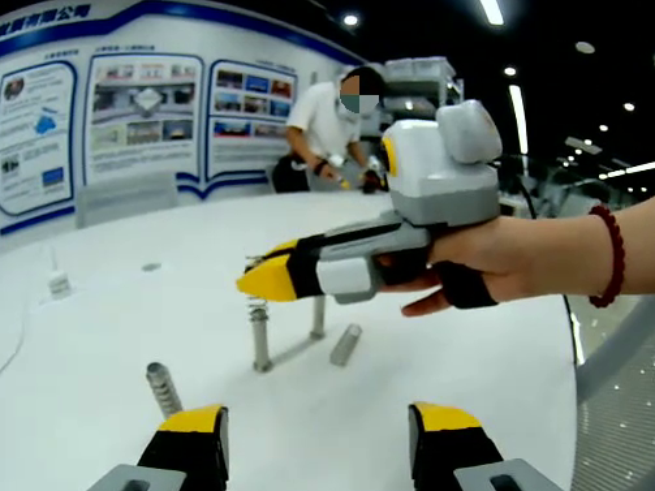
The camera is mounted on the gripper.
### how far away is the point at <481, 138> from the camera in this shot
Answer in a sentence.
From the viewpoint of this photo, the point at <481, 138> is 12.5 centimeters away.

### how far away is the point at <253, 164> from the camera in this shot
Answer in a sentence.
From the viewpoint of this photo, the point at <253, 164> is 248.0 centimeters away.

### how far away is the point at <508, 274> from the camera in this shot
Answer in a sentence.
From the viewpoint of this photo, the point at <508, 274> is 14.8 centimeters away.

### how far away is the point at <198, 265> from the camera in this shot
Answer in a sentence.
From the viewpoint of this photo, the point at <198, 265> is 42.6 centimeters away.

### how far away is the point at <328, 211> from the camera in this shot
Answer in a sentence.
From the viewpoint of this photo, the point at <328, 211> is 94.9 centimeters away.

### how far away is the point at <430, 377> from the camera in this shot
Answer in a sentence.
From the viewpoint of this photo, the point at <430, 377> is 21.6 centimeters away.

